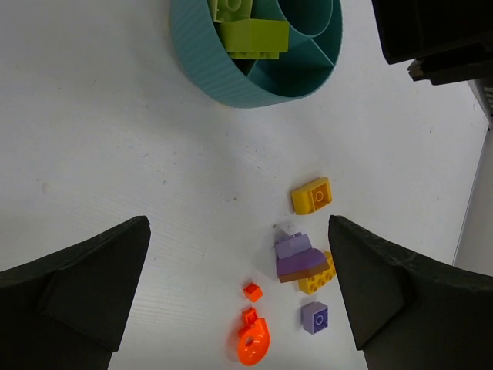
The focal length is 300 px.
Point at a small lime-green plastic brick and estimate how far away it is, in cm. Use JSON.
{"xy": [249, 38], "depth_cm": 19.5}
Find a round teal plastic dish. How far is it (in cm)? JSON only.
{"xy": [240, 84], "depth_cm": 24.1}
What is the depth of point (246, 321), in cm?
36.4
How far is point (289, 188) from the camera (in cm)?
39.3
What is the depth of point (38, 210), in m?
0.240
